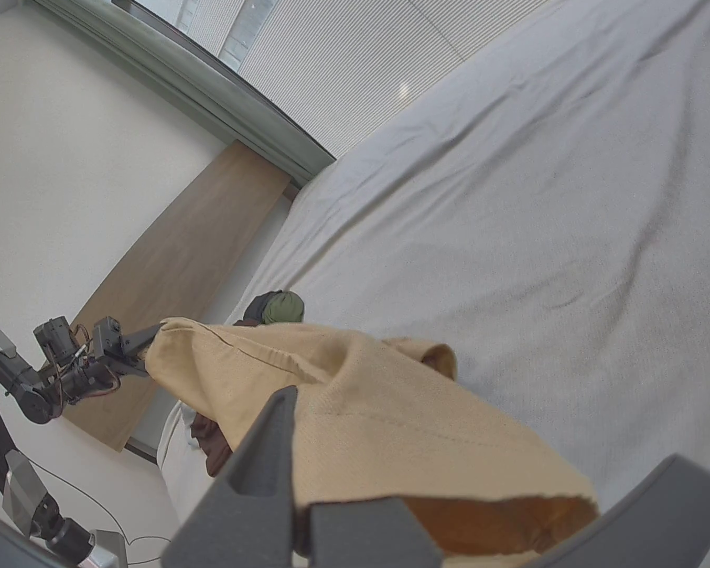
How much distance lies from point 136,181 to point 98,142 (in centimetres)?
30.1

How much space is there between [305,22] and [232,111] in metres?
0.557

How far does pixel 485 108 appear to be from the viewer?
1.622 feet

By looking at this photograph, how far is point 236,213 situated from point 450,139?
1.002 meters

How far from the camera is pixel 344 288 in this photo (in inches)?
20.71

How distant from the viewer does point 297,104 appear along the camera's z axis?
117.5cm

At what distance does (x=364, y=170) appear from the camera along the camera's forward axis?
85.0cm

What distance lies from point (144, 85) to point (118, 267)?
1129 mm

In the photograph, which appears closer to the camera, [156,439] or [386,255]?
[386,255]

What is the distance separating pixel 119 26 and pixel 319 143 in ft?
4.256

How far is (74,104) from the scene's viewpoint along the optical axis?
27.66 inches

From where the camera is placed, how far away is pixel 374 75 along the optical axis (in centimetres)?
99.2

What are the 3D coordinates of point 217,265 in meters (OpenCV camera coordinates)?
(-0.581, -0.069, 1.058)

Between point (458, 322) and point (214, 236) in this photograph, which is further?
point (214, 236)

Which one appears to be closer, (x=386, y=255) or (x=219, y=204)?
(x=386, y=255)

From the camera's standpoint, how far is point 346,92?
1.081 meters

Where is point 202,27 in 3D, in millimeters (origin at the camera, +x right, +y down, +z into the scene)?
(-720, -1303, 860)

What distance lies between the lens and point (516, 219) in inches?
12.37

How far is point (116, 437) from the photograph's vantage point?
65.1cm

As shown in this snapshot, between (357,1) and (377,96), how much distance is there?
42.3 cm

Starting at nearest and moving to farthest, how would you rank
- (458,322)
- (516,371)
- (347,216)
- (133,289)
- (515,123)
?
1. (516,371)
2. (458,322)
3. (515,123)
4. (347,216)
5. (133,289)

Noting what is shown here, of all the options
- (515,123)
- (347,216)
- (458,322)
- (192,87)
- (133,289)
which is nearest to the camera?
(458,322)

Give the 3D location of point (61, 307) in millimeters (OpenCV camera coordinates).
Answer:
(-1053, 130, 640)
